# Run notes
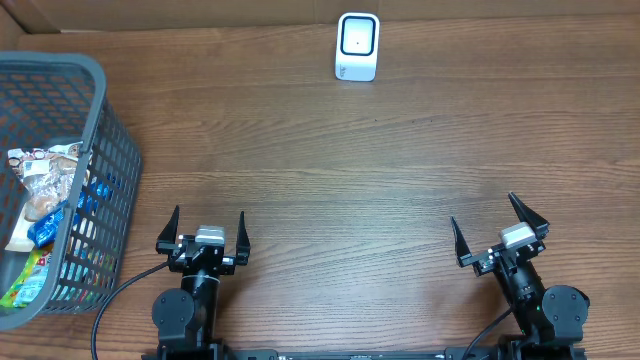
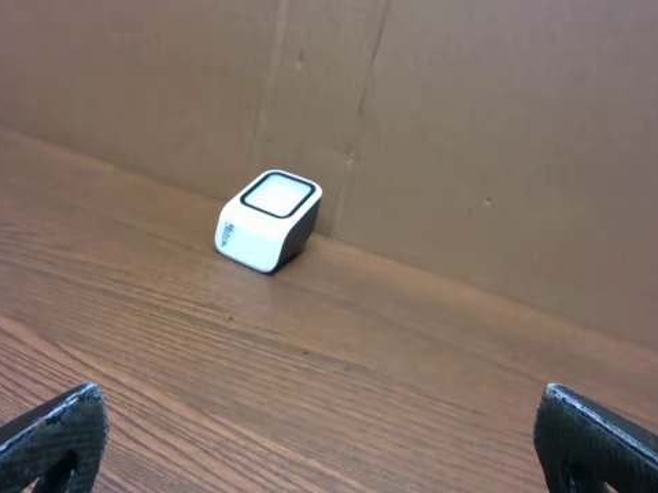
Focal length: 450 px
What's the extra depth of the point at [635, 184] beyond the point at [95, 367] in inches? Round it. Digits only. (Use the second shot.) 7
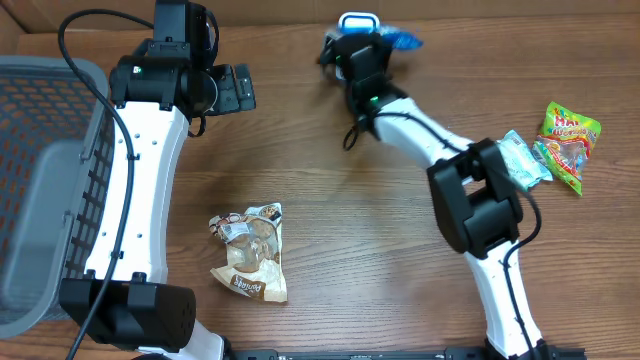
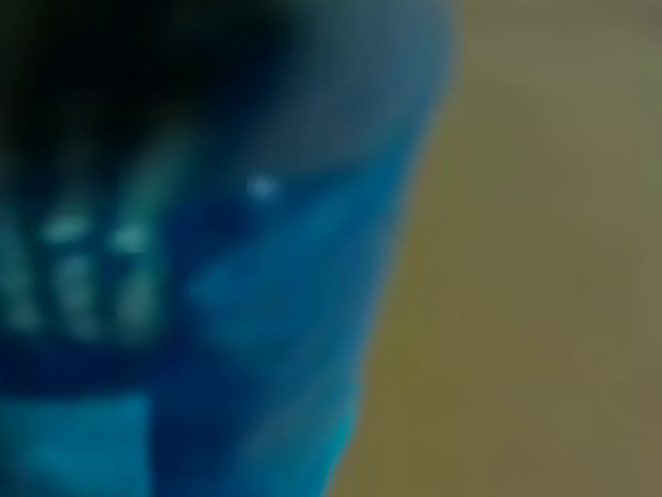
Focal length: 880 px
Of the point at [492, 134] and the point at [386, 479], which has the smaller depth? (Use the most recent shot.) point at [492, 134]
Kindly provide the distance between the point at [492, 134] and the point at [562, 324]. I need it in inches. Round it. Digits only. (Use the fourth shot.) 3
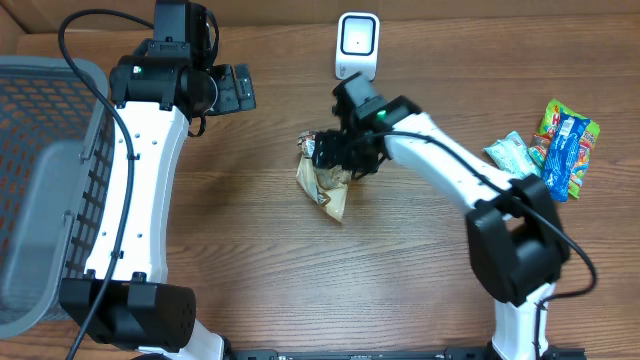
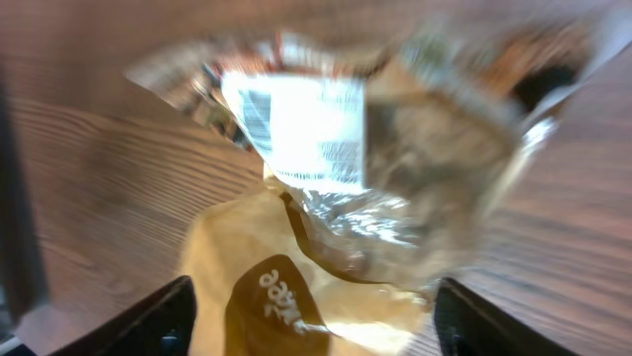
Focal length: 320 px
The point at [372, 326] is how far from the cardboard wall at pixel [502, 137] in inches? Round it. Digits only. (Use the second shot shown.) 11
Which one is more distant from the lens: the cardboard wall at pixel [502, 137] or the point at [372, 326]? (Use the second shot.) cardboard wall at pixel [502, 137]
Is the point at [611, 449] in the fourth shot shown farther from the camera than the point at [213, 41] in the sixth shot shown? Yes.
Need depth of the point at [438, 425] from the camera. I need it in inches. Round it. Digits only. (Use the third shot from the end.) 13
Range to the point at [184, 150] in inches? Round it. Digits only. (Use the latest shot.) 9
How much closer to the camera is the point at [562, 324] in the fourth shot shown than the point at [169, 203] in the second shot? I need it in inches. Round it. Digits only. 14
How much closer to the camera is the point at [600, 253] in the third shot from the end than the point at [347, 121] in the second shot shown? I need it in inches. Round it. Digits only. 13
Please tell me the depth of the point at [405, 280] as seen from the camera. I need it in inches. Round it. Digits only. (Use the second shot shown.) 23
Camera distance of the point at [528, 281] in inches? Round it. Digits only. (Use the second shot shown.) 24
